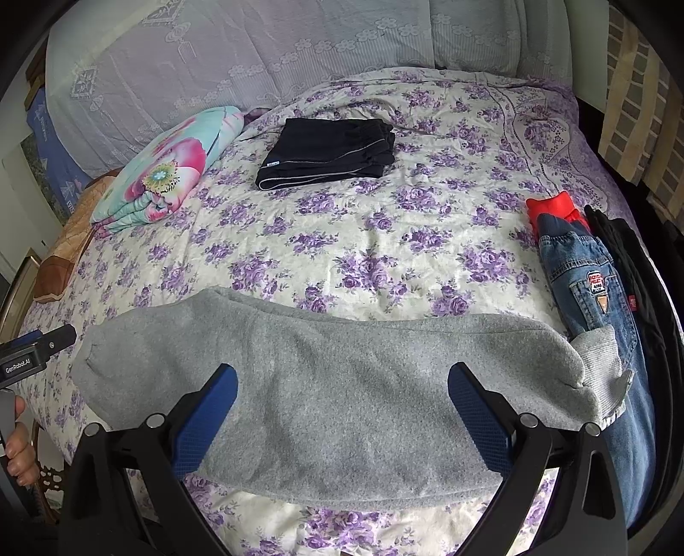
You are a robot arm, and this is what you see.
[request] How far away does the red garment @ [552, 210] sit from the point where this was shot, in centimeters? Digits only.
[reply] 28.6
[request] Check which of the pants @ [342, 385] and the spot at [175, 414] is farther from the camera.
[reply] pants @ [342, 385]
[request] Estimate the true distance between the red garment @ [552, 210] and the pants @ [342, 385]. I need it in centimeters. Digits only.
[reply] 37.5
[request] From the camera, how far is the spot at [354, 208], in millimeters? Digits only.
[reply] 397
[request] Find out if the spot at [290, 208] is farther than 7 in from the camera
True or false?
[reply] true
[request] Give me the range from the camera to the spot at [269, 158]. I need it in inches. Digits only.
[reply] 19.1
